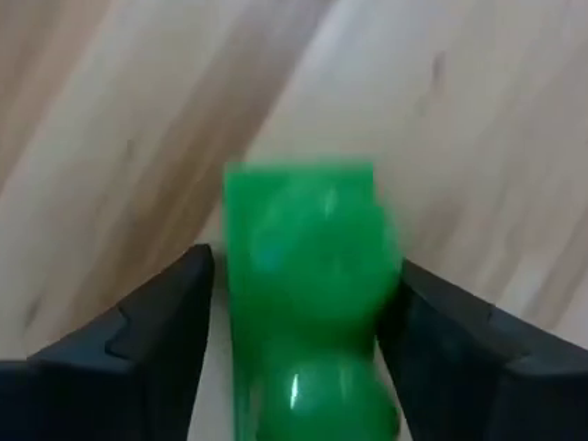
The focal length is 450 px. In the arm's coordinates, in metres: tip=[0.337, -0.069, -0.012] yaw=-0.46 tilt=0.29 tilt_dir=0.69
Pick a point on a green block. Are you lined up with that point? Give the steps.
Green block: at (303, 253)
Spot straight below the gripper: (294, 272)
Offset right in the image ≈ -0.004 m
Offset up in the image ≈ 0.011 m
Image right, in the arm's axes = (cos(yaw), sin(yaw)) = (cos(-0.46), sin(-0.46)) = (0.896, -0.444)
Image up, in the arm's axes = (-sin(yaw), cos(yaw)) = (0.444, 0.896)
Move = offset right × image right + offset up × image up = -0.004 × (0.896, -0.444) + 0.011 × (0.444, 0.896) = (0.001, 0.012) m
Target = tip + move = (0.337, -0.069) + (0.001, 0.012) = (0.338, -0.057) m
Distance to move = √(0.001² + 0.012²) = 0.012 m
Lined up (within 0.02 m)? 0.012 < 0.02, so yes
